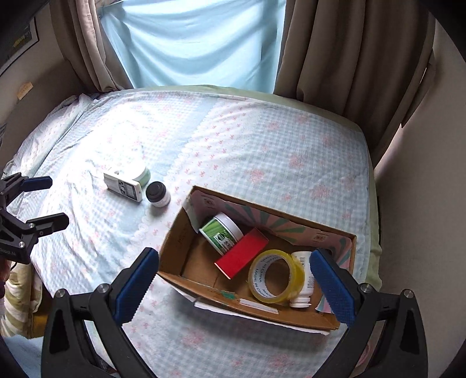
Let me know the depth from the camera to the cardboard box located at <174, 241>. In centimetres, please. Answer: ~30.2cm
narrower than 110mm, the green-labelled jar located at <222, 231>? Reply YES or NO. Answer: YES
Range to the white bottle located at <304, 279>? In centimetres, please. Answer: ~27.2cm
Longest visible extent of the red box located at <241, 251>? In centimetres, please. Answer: ~10.5cm
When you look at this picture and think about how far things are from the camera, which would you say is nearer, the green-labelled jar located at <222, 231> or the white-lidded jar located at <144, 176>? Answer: the green-labelled jar
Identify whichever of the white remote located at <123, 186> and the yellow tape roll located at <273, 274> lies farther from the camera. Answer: the white remote
